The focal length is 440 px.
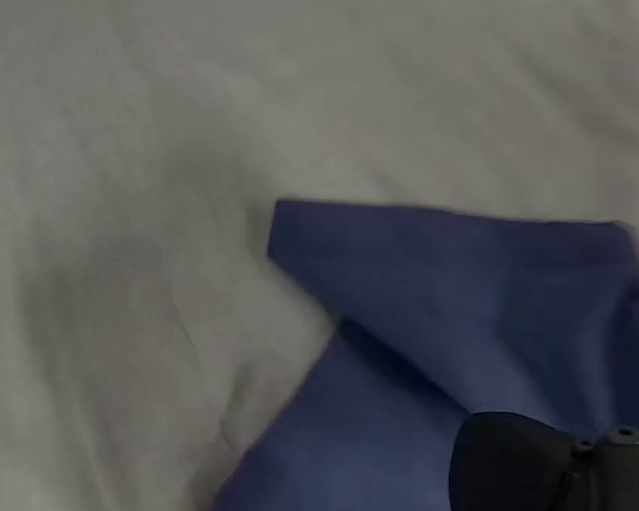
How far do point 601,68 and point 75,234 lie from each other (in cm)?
30.5

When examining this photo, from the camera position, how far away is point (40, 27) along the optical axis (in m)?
0.223

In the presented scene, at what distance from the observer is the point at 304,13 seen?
0.747 ft

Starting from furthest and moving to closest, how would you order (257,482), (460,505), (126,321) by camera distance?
1. (126,321)
2. (257,482)
3. (460,505)

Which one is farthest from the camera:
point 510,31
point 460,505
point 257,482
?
point 510,31

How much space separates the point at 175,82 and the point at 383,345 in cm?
16.2

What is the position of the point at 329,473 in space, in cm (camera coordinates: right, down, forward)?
(0.6, 7.3, 13.7)

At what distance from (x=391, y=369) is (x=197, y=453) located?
7.4 cm

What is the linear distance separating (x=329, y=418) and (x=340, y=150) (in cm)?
11.2

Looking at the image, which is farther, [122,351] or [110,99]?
[110,99]

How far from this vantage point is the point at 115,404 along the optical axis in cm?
14.3

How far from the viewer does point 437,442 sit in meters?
0.144

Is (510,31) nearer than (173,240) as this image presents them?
No

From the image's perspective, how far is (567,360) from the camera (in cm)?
15.6

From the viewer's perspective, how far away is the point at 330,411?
145mm

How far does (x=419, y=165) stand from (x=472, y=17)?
0.400 ft

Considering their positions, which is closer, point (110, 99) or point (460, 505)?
point (460, 505)

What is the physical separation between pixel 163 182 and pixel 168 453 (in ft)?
0.368

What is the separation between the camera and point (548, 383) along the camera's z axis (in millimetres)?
155

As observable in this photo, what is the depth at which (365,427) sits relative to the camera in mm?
144

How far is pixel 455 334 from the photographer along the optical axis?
0.159 meters

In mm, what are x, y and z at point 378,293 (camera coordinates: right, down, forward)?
(22, 14, 164)

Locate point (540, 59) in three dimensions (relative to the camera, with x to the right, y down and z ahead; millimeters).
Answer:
(134, -107, 221)
